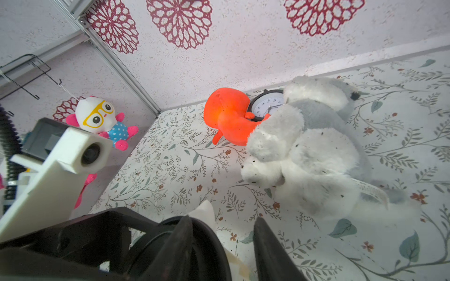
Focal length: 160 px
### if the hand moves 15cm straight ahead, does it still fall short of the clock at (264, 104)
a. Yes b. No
a

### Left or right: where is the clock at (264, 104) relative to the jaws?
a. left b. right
b

